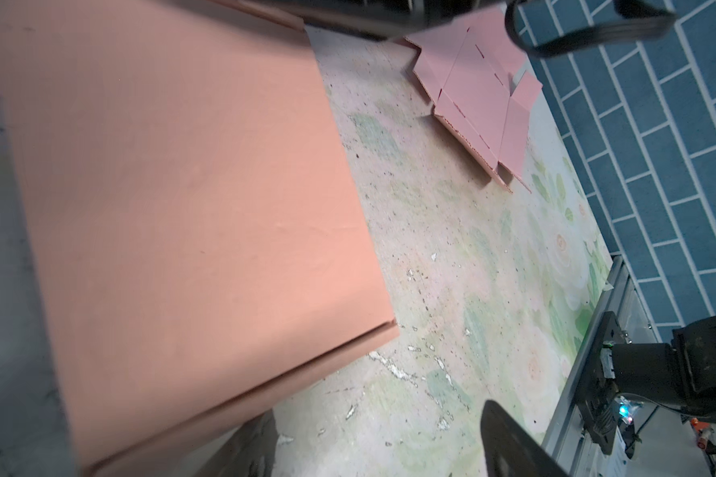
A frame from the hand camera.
> Is the robot's tool lined up with the brown cardboard box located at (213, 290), allowing 1 inch of error? Yes or no?
no
> What is the remaining forward travel for the fingers to reach the brown cardboard box?
0.5 inches
